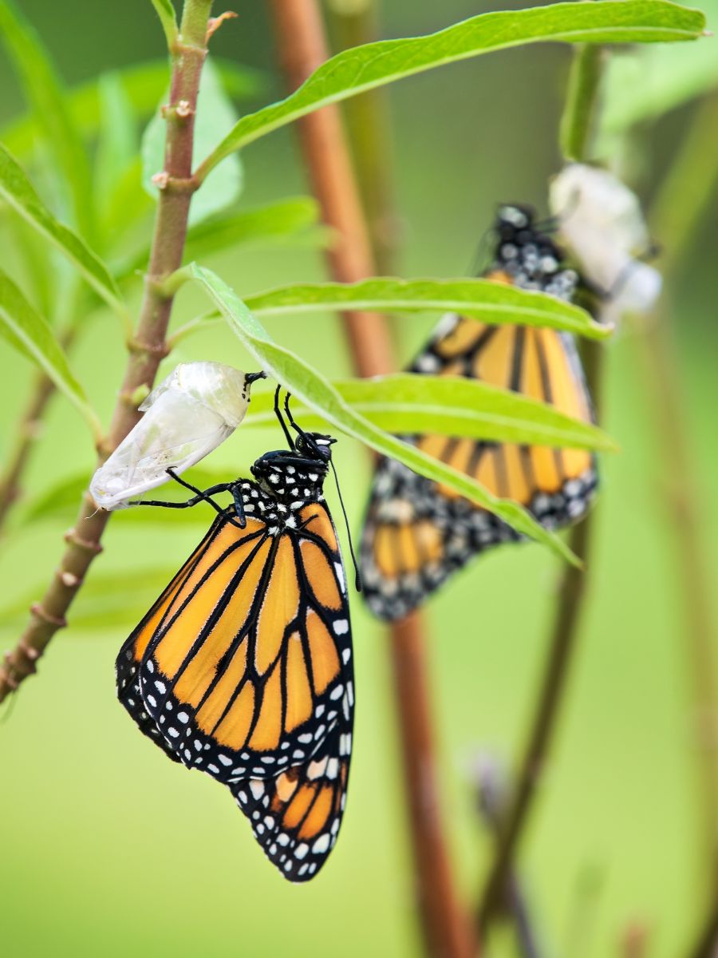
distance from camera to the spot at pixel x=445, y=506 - 28.7 cm.
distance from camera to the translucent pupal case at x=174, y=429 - 17.6 cm.
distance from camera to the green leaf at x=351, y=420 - 16.6 cm.
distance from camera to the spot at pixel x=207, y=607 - 21.7 cm.
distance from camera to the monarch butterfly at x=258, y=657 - 22.7 cm.
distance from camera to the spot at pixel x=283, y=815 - 23.5 cm.
